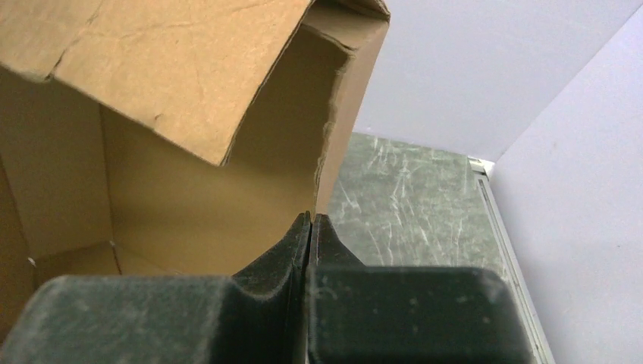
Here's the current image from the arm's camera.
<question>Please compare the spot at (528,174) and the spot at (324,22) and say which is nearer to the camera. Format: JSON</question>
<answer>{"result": "spot at (324,22)"}</answer>
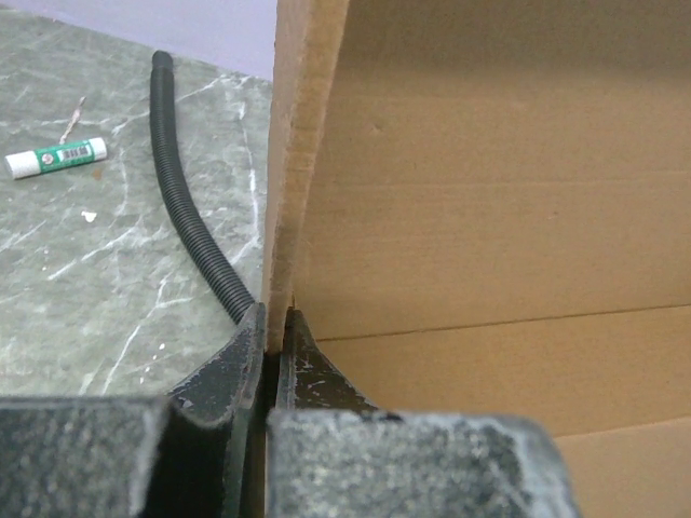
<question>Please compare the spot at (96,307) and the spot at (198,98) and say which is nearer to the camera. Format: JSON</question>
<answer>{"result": "spot at (96,307)"}</answer>
